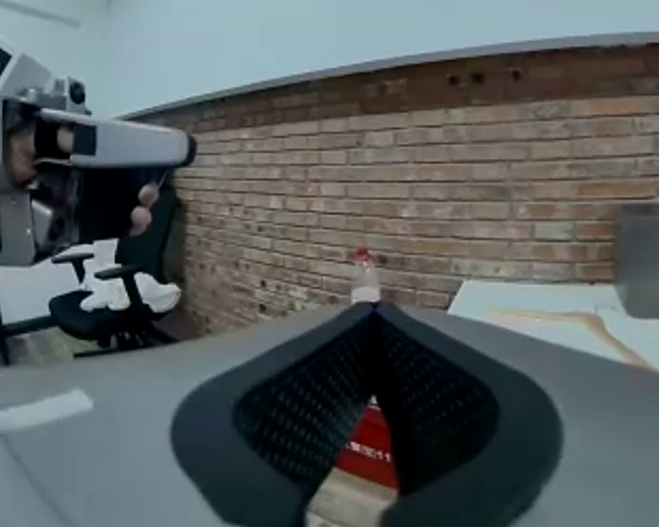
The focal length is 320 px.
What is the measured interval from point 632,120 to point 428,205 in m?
0.659

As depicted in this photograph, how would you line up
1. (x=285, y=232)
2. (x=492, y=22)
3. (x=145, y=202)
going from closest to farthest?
(x=145, y=202)
(x=492, y=22)
(x=285, y=232)

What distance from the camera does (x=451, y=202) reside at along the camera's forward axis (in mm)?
922

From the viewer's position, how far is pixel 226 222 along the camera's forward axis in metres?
1.498

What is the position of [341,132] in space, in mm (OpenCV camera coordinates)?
(33, -453, 1065)

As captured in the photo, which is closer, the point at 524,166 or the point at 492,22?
the point at 492,22

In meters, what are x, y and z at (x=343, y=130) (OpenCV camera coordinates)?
(0.040, -0.458, 1.057)

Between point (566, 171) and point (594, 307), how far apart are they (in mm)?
374

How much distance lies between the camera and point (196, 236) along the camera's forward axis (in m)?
1.655

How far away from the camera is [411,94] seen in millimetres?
891

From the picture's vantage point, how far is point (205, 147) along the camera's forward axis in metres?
1.487

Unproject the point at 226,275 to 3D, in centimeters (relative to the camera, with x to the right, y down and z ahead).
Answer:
(-48.8, 6.7, 157.9)

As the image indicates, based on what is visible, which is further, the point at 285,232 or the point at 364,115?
the point at 285,232

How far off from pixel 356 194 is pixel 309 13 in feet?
2.153

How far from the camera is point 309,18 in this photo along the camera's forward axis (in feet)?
2.838

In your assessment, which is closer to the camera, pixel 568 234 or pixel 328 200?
pixel 568 234

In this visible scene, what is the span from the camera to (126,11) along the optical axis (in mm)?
1563

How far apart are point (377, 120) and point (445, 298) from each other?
630 millimetres

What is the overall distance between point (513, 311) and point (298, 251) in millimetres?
814

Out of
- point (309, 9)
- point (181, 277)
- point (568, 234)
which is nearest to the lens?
point (568, 234)

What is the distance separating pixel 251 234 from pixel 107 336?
931 mm

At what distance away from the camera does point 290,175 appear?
1.230 meters

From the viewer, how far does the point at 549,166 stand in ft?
2.421
